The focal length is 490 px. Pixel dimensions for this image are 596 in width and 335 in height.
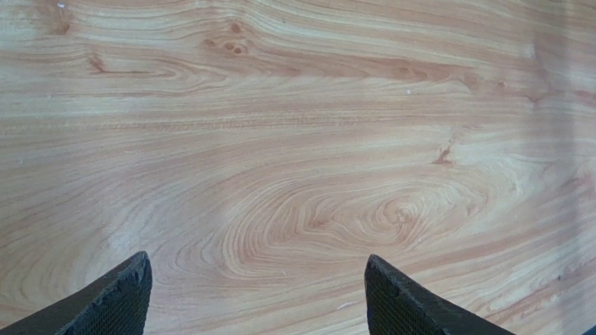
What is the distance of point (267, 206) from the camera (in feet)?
0.873

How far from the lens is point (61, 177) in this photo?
0.196 m

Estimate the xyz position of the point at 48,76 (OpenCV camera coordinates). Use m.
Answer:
(-0.102, -0.037, 0.196)

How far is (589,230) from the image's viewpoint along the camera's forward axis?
1.843 ft

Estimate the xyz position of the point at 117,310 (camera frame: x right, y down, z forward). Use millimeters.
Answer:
(-42, 33, 109)

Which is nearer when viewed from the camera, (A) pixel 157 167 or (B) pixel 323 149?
(A) pixel 157 167

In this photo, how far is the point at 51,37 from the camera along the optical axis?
0.198 m

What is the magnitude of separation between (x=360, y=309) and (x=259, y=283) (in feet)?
0.275

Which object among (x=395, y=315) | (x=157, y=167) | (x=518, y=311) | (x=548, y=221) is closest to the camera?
(x=395, y=315)

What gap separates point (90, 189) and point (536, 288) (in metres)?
0.424

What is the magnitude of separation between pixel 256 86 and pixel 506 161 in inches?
10.61

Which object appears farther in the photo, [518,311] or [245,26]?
[518,311]

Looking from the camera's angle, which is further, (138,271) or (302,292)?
(302,292)

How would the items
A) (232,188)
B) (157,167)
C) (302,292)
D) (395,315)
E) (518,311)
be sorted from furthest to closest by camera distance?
(518,311) → (302,292) → (232,188) → (157,167) → (395,315)

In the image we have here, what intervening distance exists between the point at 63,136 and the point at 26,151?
0.62 inches

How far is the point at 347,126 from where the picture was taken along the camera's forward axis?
0.311m

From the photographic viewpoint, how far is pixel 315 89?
0.968ft

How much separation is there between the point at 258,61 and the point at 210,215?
8.7 centimetres

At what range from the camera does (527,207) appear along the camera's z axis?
46.6 cm

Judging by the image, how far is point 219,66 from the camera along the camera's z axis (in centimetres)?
25.1

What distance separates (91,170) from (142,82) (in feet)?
0.155

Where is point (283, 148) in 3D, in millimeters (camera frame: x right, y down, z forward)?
(-9, -10, 276)

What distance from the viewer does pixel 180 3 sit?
0.784 feet
